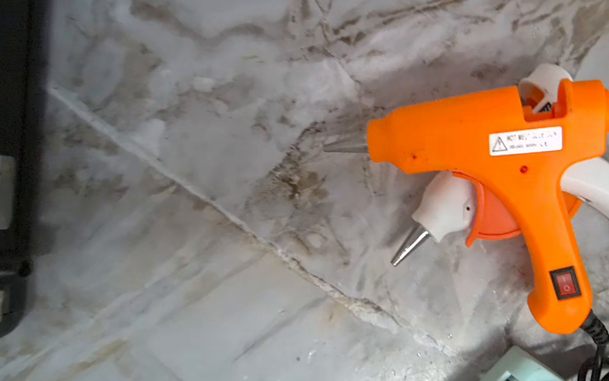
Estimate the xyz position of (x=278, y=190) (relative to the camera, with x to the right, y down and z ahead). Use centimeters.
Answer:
(-1.1, 0.0, 21.9)

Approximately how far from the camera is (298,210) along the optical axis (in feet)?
0.712

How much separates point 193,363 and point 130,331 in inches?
1.46

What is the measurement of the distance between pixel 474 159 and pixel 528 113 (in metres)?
0.030

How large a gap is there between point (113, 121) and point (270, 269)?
11.1cm

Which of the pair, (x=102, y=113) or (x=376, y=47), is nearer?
(x=376, y=47)

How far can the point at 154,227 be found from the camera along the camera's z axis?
229mm

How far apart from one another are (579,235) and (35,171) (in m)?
0.295

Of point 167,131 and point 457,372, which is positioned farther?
point 167,131

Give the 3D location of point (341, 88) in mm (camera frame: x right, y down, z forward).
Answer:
(22, -52, 214)

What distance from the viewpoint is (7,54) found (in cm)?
21.1

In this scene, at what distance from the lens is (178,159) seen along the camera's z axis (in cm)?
22.7

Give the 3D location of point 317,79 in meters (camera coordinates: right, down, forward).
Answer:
(0.009, -0.056, 0.216)

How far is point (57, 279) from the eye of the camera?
0.236m

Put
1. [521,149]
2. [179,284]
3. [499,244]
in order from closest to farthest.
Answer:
[521,149], [499,244], [179,284]

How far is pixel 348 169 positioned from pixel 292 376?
0.355 ft

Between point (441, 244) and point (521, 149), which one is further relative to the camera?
point (441, 244)

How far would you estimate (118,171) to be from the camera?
23.2cm

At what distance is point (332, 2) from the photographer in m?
0.215

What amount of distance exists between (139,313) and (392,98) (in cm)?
17.3

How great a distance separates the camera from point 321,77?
216 millimetres

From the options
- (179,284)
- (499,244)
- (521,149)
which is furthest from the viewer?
(179,284)

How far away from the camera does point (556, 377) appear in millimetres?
174
